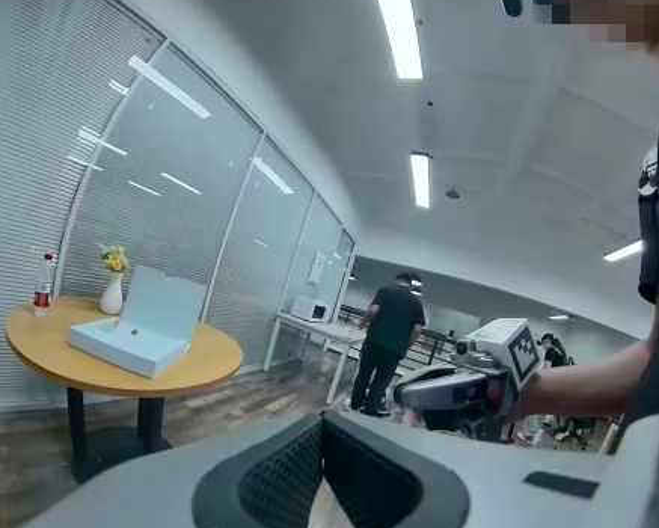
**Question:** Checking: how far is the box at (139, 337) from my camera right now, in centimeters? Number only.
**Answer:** 67.2

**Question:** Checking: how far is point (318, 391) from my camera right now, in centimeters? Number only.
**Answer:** 240.1

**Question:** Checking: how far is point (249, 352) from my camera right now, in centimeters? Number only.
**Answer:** 231.0

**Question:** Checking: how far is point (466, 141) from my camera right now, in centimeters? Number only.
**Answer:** 273.8

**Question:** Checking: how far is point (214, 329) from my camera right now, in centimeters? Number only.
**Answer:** 118.7

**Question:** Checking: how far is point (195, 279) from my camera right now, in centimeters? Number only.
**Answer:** 161.3

